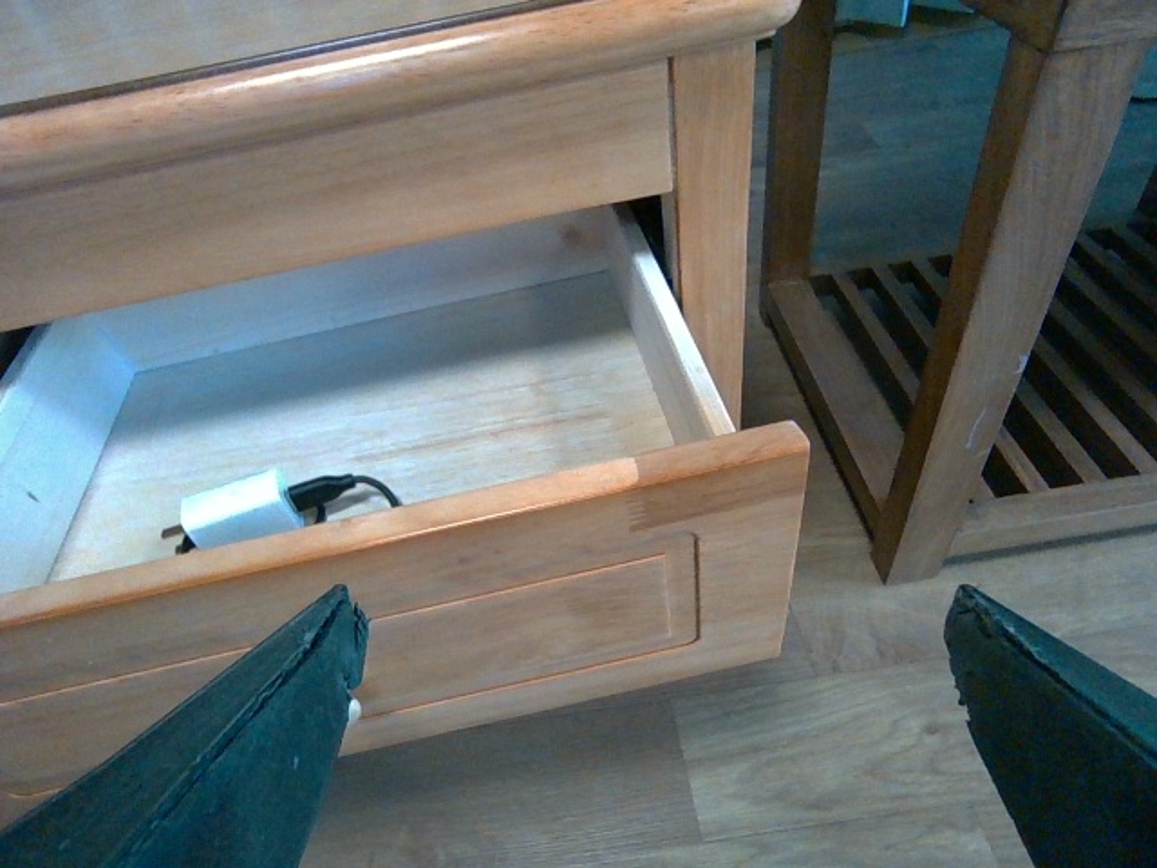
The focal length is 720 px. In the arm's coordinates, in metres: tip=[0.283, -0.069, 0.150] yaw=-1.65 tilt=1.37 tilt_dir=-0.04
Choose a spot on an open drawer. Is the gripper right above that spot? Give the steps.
Open drawer: pixel (523, 606)
Where the gripper would land: below the image
Error right in the image ≈ -0.048 m
Error up in the image ≈ 0.095 m
Image right, in the arm's axes = (cos(yaw), sin(yaw)) = (cos(-1.65), sin(-1.65)) = (-0.079, -0.997)
Image up, in the arm's axes = (-sin(yaw), cos(yaw)) = (0.997, -0.079)
Move = error right × image right + error up × image up = -0.048 × (-0.079, -0.997) + 0.095 × (0.997, -0.079) = (0.099, 0.040) m
Target = tip + move = (0.283, -0.069) + (0.099, 0.040) = (0.382, -0.029) m
Distance to move = √(0.099² + 0.040²) = 0.107 m
Lined up (within 0.02 m)? 0.107 ≥ 0.02, so no
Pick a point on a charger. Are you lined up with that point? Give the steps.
Charger: pixel (243, 509)
Where the gripper would land: below the image
Error right in the image ≈ -0.197 m
Error up in the image ≈ 0.176 m
Image right, in the arm's axes = (cos(yaw), sin(yaw)) = (cos(-1.65), sin(-1.65)) = (-0.079, -0.997)
Image up, in the arm's axes = (-sin(yaw), cos(yaw)) = (0.997, -0.079)
Move = error right × image right + error up × image up = -0.197 × (-0.079, -0.997) + 0.176 × (0.997, -0.079) = (0.191, 0.183) m
Target = tip + move = (0.283, -0.069) + (0.191, 0.183) = (0.474, 0.114) m
Distance to move = √(0.191² + 0.183²) = 0.265 m
Lined up (within 0.02 m)? 0.265 ≥ 0.02, so no
